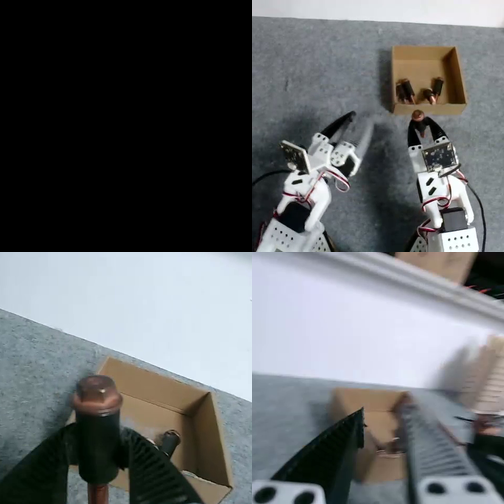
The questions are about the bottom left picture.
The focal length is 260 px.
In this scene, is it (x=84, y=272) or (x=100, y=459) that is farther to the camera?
(x=84, y=272)

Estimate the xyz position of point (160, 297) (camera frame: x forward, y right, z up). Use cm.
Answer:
(47.3, 6.1, 14.1)

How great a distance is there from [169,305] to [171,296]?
1.4 centimetres

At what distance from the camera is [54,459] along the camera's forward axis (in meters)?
0.099

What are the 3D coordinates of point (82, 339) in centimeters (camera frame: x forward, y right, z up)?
(52.1, -8.5, 7.5)

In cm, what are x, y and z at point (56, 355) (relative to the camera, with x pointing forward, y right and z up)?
(43.3, -11.4, 3.6)

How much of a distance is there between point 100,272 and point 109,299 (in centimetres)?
4.8

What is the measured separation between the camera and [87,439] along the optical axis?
0.374ft

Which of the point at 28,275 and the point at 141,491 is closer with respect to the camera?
the point at 141,491

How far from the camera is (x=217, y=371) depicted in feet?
1.690

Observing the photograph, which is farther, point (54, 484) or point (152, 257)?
point (152, 257)

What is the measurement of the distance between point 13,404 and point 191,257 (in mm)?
352

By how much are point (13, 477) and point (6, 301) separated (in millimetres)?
491

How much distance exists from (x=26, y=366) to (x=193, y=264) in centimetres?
31.1

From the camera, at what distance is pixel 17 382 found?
1.118 ft

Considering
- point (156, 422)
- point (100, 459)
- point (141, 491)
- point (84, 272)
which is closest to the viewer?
point (141, 491)

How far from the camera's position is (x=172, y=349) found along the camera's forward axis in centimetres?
51.2

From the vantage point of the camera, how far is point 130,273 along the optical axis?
46.1 cm

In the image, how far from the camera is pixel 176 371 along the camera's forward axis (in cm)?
53.0

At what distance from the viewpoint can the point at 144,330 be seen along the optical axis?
50.3 cm

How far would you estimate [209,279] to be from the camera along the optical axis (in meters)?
0.448

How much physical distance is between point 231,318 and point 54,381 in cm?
31.9

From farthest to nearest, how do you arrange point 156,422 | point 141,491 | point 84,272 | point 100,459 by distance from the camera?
1. point 84,272
2. point 156,422
3. point 100,459
4. point 141,491
